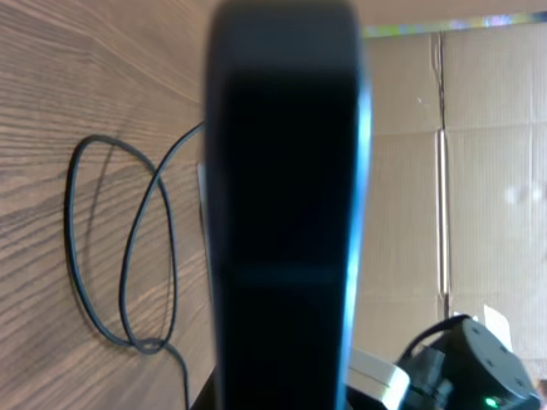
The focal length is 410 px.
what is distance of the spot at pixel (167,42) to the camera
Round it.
Around 49 centimetres.
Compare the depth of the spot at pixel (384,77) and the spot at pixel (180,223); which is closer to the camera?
The spot at pixel (180,223).
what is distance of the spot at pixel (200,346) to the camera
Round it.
Around 53 centimetres.
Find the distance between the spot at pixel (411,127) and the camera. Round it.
Around 94 centimetres.
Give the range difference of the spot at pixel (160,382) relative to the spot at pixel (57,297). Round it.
Around 14 centimetres.
